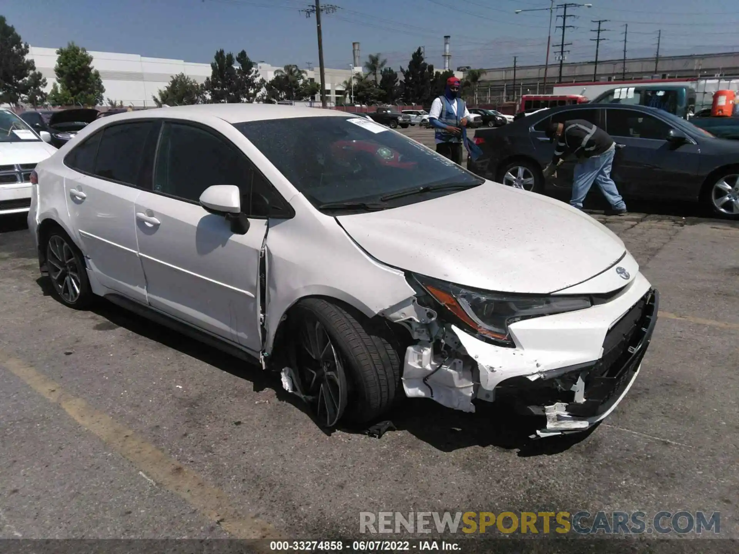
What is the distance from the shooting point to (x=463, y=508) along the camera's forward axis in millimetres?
2465

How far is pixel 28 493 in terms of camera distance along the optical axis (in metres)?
2.61

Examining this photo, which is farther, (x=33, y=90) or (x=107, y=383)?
(x=33, y=90)

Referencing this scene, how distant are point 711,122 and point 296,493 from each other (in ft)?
38.8

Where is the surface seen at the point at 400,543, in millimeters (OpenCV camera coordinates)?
(123, 1040, 2309)

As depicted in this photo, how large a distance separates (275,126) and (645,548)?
2828 millimetres

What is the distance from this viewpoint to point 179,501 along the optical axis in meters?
2.54

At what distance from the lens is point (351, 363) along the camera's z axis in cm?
270

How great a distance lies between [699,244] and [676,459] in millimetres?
4739

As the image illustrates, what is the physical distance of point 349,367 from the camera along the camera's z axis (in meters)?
2.72

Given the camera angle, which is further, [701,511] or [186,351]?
[186,351]

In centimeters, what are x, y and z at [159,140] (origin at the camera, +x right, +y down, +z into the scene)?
(-136, -88, 382)

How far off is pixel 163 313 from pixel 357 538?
2133 mm

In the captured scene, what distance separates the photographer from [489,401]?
8.16ft

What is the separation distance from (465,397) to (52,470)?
6.38 ft

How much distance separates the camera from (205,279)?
3354 mm

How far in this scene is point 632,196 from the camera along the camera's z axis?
818 cm

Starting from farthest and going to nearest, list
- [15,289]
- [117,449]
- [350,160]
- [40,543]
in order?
1. [15,289]
2. [350,160]
3. [117,449]
4. [40,543]

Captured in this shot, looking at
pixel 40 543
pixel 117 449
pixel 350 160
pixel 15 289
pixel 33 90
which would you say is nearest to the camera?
pixel 40 543

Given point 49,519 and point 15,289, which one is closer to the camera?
point 49,519

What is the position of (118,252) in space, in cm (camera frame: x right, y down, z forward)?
(-170, -17, 399)

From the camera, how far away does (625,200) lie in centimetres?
891

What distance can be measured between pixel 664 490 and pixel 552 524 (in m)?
0.56
